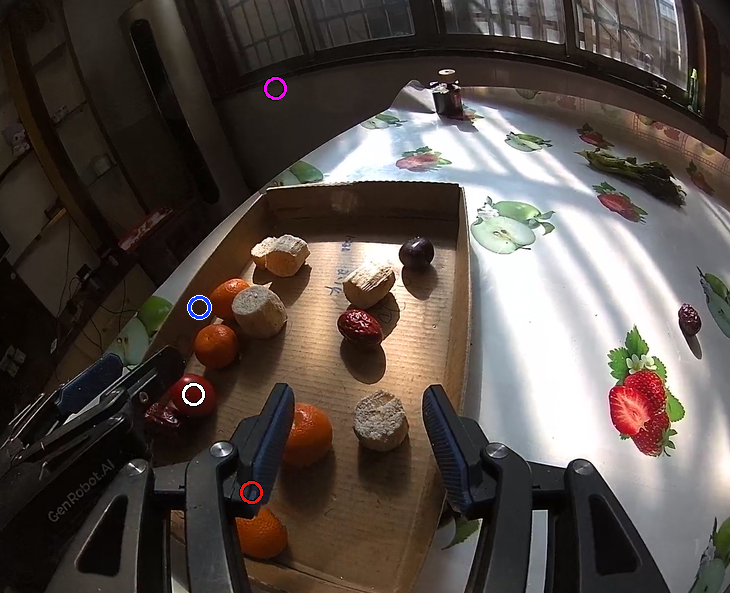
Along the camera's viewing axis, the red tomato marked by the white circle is 0.163 m out.
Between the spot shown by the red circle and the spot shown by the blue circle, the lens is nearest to the spot shown by the red circle.
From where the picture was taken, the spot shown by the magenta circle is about 1.343 m away.
